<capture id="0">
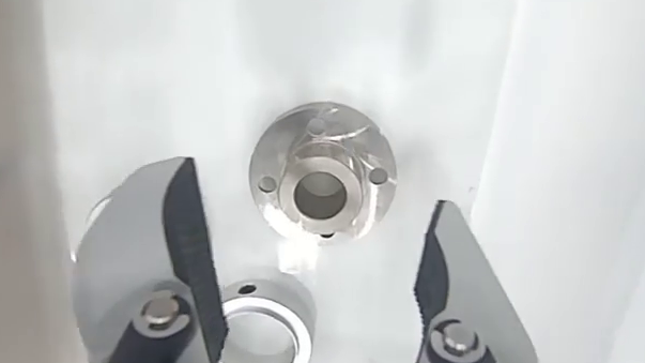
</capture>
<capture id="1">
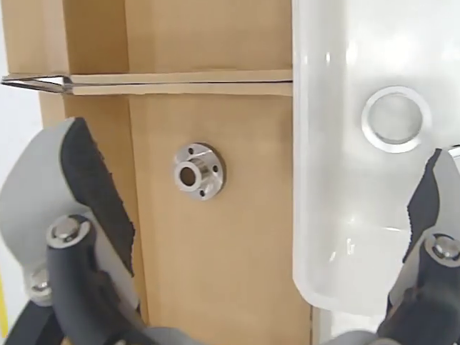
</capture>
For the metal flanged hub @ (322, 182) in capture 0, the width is 5.5 cm.
